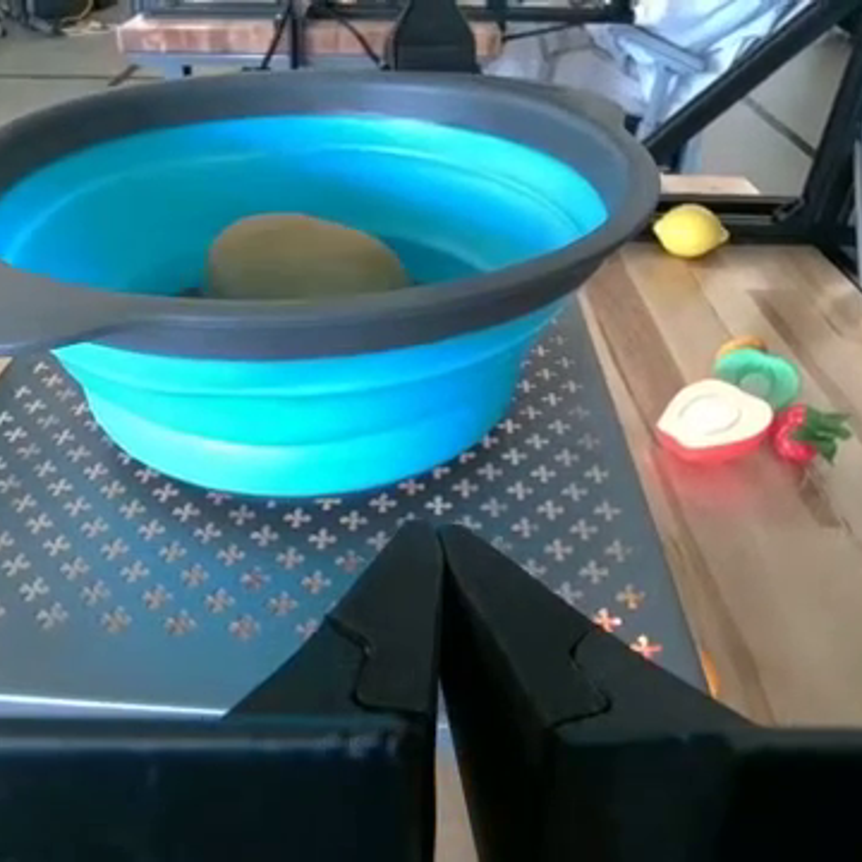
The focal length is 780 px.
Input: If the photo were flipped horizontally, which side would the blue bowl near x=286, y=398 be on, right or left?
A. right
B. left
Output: A. right
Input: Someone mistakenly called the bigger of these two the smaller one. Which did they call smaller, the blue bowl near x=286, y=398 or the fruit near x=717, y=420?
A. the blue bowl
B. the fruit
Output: A. the blue bowl
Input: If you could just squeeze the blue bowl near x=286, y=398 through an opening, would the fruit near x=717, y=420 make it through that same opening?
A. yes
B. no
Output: A. yes
